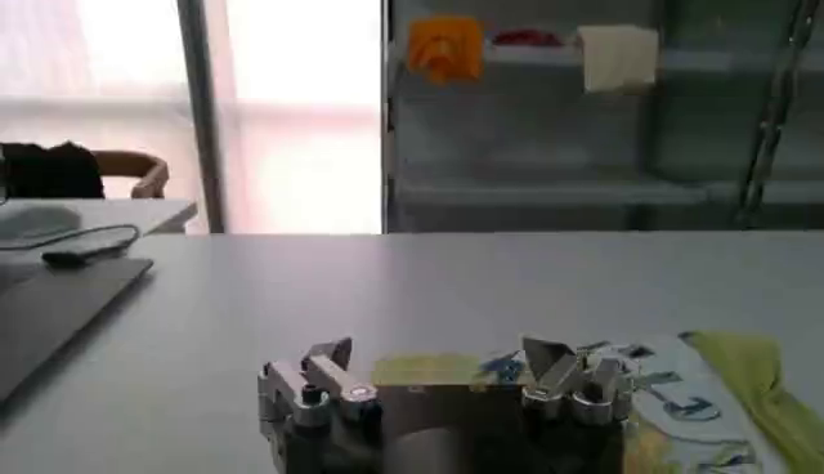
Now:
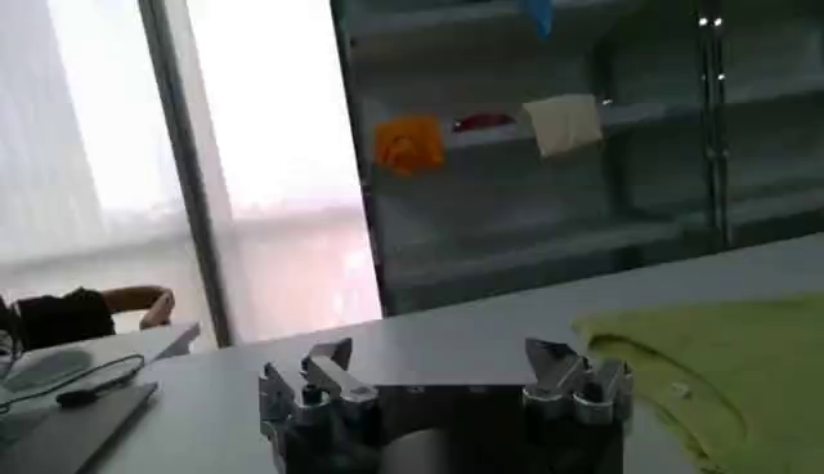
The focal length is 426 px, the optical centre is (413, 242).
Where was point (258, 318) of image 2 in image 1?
[253, 207]
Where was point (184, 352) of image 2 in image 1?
[180, 230]
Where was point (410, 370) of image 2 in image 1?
[430, 295]
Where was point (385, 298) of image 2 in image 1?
[390, 210]
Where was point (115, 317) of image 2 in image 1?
[104, 180]
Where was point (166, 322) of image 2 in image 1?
[159, 195]
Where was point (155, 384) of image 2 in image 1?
[151, 260]
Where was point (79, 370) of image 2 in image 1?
[66, 230]
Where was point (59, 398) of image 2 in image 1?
[45, 257]
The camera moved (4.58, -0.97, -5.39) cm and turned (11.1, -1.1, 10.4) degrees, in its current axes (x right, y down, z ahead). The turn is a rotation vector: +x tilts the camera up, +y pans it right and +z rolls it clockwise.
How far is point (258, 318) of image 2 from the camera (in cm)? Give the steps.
Same point in image 1: (253, 207)
Lens distortion: small
With the camera's turn undone = (253, 207) rotated by (-11.1, 1.1, -10.4) degrees = (265, 318)
Disparity in x = 265 − 258 = 7 px, too small to triangulate
Depth ≈ 177.8 cm
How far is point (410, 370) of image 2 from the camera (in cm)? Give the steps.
Same point in image 1: (430, 295)
Lens distortion: small
With the camera's turn undone = (430, 295) rotated by (-11.1, 1.1, -10.4) degrees = (457, 377)
Disparity in x = 457 − 410 = 47 px
Pixels from centre = 457 − 413 = 44 px
Depth = (focal length × move right − pixels from centre × move ahead) / disparity = (426 × 4.58 − 44 × (-5.39)) / 47 = (1951.08 − (-237.16)) / 47 = 2188.24 / 47 = 46.6 cm
